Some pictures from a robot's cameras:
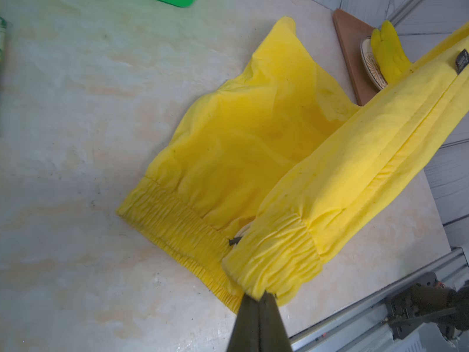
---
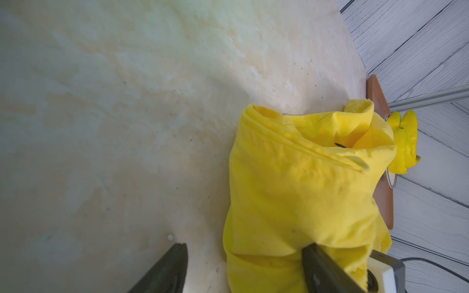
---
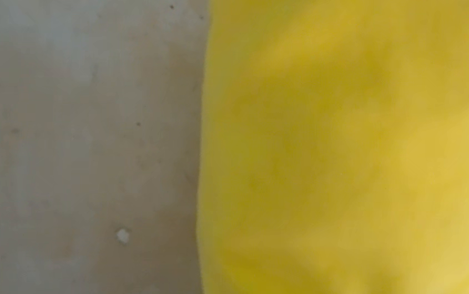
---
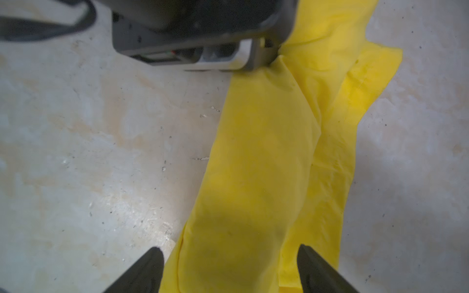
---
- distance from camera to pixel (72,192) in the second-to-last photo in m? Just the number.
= 0.090
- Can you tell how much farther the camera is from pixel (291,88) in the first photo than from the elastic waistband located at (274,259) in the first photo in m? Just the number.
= 0.266
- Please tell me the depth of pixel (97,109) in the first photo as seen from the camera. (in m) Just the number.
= 0.253
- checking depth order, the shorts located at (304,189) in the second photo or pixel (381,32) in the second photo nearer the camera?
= shorts located at (304,189) in the second photo
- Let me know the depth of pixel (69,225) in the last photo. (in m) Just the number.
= 0.153
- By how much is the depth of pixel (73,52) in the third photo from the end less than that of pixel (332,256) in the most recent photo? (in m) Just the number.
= 0.103
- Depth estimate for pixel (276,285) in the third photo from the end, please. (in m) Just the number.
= 0.087
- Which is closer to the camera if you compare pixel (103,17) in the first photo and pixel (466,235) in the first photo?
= pixel (103,17) in the first photo
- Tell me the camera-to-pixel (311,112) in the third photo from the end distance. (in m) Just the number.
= 0.225
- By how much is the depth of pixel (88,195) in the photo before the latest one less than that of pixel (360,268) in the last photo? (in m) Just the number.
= 0.112
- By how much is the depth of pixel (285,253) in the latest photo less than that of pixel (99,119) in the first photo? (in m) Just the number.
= 0.079
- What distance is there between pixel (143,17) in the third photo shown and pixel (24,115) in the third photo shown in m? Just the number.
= 0.035
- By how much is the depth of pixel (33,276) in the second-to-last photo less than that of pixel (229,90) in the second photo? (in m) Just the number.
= 0.046
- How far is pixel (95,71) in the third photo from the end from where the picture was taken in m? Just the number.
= 0.081
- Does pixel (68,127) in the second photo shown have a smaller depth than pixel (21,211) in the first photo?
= Yep.
